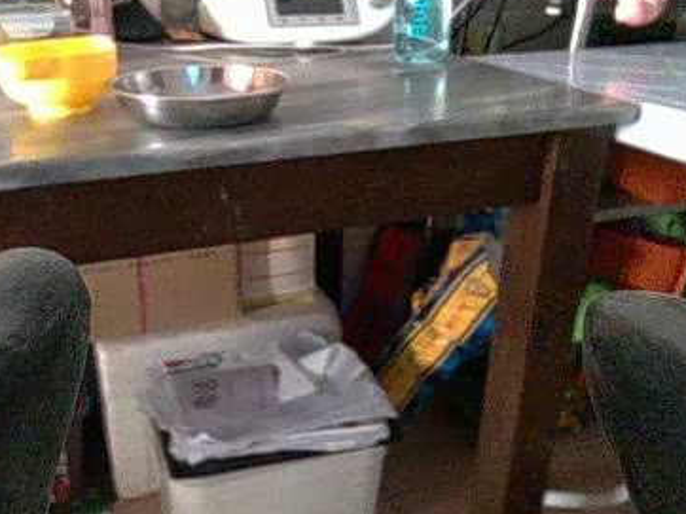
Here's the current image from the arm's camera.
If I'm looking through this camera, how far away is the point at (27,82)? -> It's about 61.7 cm away.
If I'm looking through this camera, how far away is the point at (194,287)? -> It's about 115.2 cm away.
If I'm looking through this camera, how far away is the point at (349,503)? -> It's about 110.4 cm away.
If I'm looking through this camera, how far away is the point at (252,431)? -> It's about 100.2 cm away.
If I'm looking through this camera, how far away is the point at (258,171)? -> It's about 63.5 cm away.
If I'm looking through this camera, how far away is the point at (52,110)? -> It's about 65.3 cm away.
